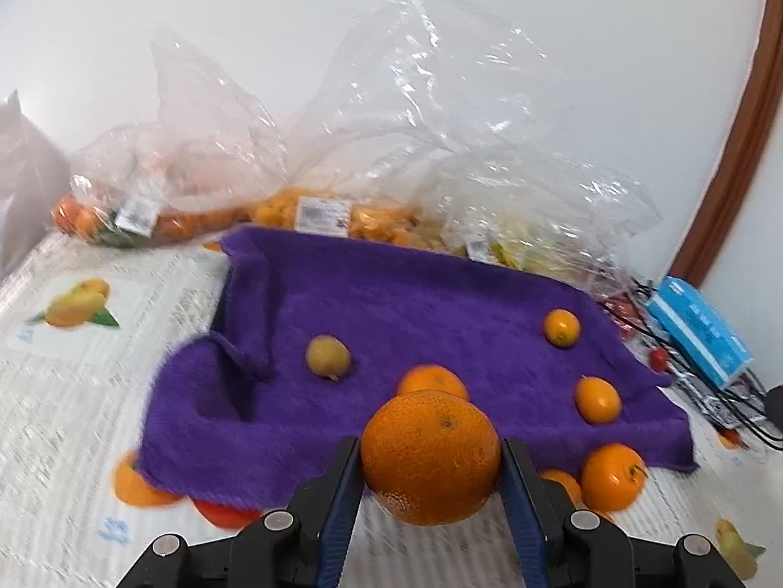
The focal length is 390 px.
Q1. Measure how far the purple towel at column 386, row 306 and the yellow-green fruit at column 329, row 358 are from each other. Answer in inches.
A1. Best guess: 4.1 in.

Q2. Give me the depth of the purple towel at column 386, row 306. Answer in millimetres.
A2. The depth is 314 mm.

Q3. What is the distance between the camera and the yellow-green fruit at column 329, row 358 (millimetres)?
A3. Close to 221 mm.

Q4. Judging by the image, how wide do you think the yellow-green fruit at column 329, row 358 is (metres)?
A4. I'd estimate 0.030 m.

